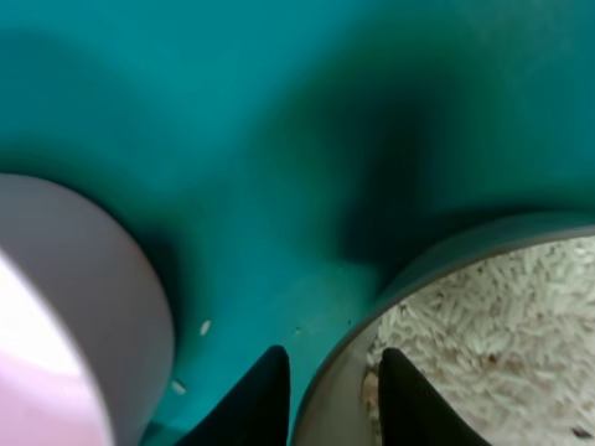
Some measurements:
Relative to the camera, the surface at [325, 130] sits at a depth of 111 mm.
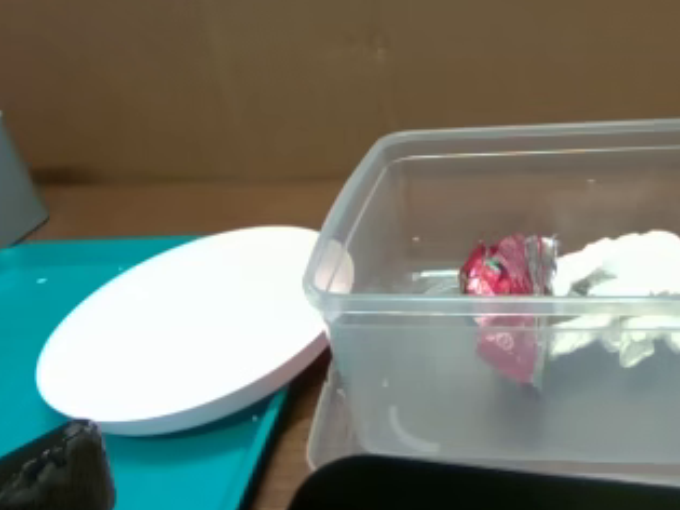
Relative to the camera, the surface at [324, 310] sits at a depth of 291 mm.
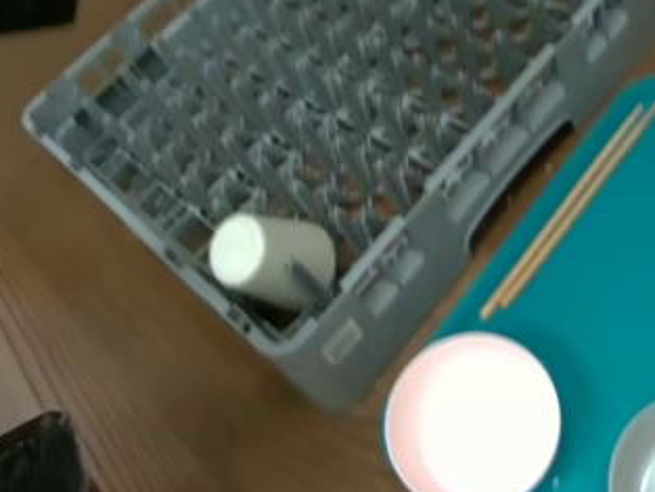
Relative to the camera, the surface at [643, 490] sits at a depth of 419 mm.
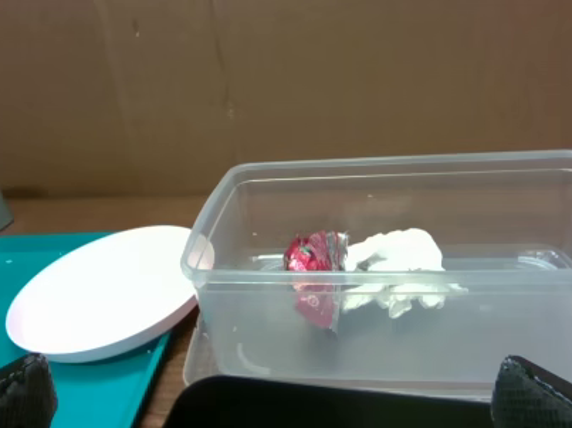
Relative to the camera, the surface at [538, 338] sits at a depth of 276 mm.
